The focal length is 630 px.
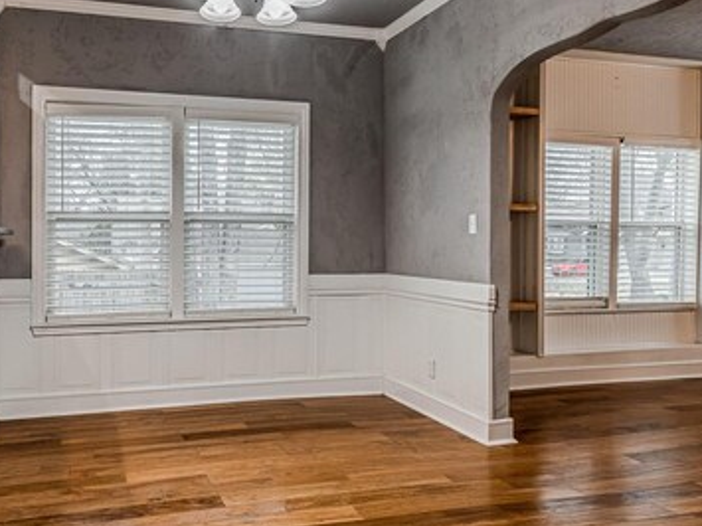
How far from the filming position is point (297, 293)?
4594 mm

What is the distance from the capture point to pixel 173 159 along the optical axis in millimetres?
4184

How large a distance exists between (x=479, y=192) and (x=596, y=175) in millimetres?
2119

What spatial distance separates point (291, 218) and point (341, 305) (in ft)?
2.47

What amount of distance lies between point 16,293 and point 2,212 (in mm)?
536

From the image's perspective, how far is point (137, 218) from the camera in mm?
4105

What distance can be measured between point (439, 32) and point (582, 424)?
268 cm

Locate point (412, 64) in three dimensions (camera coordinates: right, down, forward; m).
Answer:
(0.40, -1.39, 4.50)

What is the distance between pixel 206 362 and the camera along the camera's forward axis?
14.2 feet

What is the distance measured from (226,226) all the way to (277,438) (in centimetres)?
155

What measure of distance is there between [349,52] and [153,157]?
1678 millimetres

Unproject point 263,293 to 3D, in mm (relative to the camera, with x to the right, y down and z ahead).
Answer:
(-647, 222, 4524)

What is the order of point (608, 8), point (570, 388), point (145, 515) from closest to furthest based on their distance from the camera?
point (145, 515) → point (608, 8) → point (570, 388)

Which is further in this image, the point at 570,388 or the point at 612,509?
the point at 570,388

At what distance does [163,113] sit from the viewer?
4137 millimetres

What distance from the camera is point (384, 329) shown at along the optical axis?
4.85 metres

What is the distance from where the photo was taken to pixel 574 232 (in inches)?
217

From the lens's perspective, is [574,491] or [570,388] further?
[570,388]

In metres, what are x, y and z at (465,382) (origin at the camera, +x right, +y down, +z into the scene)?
(0.67, 0.72, 4.00)

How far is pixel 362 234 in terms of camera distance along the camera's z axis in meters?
4.81

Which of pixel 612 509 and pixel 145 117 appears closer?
pixel 612 509

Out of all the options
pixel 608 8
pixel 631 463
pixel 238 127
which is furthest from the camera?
pixel 238 127

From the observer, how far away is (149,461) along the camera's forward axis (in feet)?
10.4
